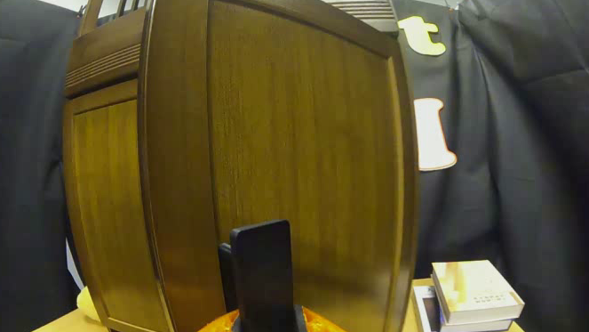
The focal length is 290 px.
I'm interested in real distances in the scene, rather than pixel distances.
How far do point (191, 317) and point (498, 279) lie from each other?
2.168 feet

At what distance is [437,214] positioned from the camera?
93.4 centimetres

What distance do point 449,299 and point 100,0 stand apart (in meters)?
1.090

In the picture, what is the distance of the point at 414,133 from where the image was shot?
319 millimetres

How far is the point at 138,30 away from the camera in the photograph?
1.215 ft

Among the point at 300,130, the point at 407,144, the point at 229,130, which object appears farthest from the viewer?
the point at 407,144

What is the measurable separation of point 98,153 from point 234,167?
0.359m

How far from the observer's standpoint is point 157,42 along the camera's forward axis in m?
0.131

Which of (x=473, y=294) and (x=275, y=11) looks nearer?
(x=275, y=11)

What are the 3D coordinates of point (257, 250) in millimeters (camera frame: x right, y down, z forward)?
(-17, 43, 123)

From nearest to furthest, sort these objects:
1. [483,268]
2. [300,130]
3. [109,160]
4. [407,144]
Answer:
[300,130] → [407,144] → [109,160] → [483,268]

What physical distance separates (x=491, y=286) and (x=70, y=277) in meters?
1.492

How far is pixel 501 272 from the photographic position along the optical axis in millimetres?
744

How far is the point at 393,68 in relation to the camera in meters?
0.298

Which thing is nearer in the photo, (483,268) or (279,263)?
(279,263)

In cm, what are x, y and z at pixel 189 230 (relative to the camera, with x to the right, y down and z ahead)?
(-5.7, 4.0, 14.5)

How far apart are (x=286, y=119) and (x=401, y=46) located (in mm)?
224

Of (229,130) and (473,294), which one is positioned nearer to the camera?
(229,130)

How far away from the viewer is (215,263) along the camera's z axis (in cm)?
15.0

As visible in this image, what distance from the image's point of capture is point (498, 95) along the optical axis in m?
0.847

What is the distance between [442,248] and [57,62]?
1881 millimetres

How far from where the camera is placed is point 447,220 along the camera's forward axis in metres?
0.924

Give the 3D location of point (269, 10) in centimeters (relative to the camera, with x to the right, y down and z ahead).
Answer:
(-1.6, -13.7, 19.0)
